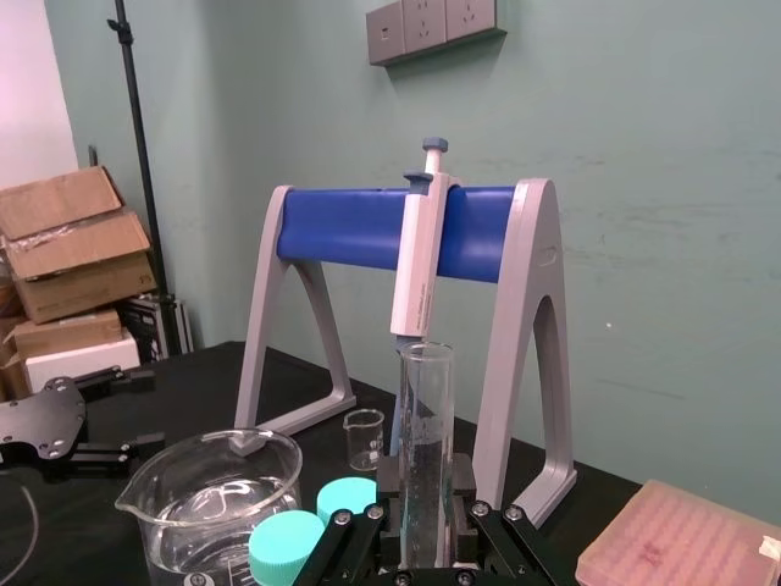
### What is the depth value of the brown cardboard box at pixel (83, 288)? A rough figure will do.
65 inches

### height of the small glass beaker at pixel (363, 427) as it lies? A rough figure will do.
2 inches

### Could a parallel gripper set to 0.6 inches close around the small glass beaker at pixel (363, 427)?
no

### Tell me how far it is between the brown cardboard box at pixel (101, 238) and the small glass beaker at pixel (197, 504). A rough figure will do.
65 inches

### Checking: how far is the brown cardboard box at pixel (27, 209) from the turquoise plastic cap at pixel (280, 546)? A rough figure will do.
71 inches

